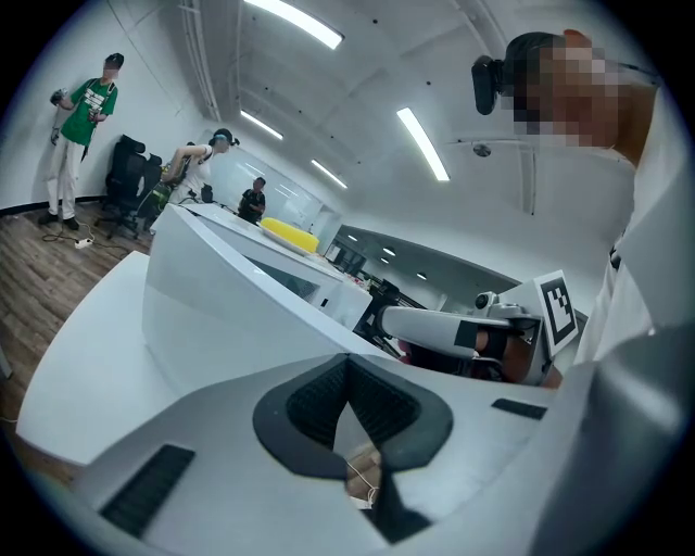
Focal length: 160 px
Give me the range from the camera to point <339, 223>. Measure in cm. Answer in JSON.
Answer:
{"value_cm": 567}
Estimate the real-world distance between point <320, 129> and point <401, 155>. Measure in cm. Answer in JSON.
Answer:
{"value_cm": 220}
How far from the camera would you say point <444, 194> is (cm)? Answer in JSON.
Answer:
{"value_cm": 317}
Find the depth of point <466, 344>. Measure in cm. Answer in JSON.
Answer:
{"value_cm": 9}
